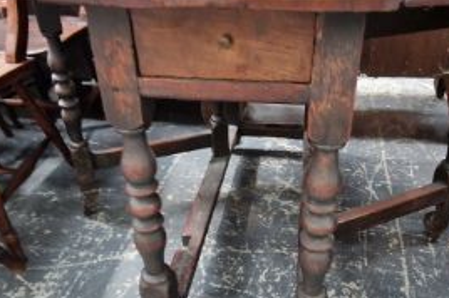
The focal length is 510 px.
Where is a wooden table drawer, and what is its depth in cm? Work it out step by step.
Location: (225, 44)
Edges: (134, 41), (312, 47)
Size in the image = √((312 − 134)² + (47 − 41)²) = 178 px
Actual size ≈ 30.8 cm
Depth = focal length × actual size ÷ size in the image = 510 × 30.8 ÷ 178 = 88.2 cm
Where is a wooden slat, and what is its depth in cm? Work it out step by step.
Location: (223, 91)
Edges: (139, 86), (307, 94)
Size in the image = √((307 − 139)² + (94 − 86)²) = 168 px
Actual size ≈ 30.4 cm
Depth = focal length × actual size ÷ size in the image = 510 × 30.4 ÷ 168 = 92.3 cm
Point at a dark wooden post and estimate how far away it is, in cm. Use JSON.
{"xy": [322, 178], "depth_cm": 99.6}
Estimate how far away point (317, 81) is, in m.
0.886
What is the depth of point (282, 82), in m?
0.906
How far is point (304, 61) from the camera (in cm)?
88.3
